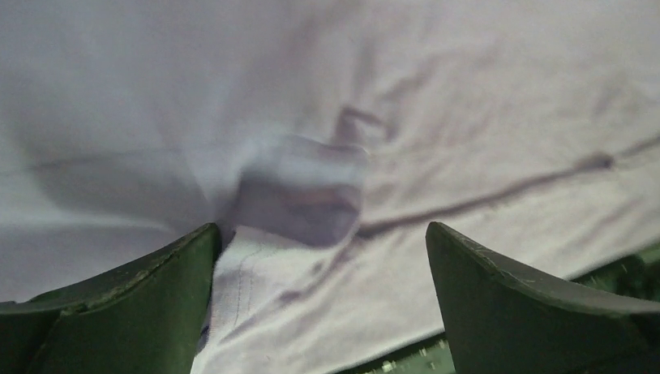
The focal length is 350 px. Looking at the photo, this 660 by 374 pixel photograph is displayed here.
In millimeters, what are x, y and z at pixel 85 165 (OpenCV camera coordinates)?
(-98, -9, 138)

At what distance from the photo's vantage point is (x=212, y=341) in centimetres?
18.5

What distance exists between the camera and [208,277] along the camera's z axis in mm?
131

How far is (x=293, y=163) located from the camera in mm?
173

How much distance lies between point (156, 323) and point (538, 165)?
0.836 feet

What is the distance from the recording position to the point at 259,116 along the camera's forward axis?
159 millimetres

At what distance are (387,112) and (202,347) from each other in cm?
15.9

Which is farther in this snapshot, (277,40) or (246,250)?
(246,250)

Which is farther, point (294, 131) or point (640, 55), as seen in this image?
point (640, 55)

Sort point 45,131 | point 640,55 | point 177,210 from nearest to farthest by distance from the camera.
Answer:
point 45,131, point 177,210, point 640,55

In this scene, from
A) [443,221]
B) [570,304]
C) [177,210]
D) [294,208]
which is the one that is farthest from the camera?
[443,221]

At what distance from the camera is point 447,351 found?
27.9 cm

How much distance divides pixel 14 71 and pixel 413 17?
16.7cm

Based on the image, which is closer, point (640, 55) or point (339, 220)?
point (339, 220)

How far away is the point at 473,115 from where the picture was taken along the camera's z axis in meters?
0.21

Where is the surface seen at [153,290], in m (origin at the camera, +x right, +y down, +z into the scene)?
(-0.046, 0.027, 0.089)

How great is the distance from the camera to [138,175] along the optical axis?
14.7cm

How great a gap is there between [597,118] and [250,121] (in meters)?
0.26

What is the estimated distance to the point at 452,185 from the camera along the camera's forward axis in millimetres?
220

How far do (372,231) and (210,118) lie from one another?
11.0 cm

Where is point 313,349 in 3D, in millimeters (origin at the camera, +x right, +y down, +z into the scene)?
(-11, 103, 220)

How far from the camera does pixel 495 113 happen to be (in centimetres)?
21.5

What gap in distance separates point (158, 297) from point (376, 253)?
143 mm
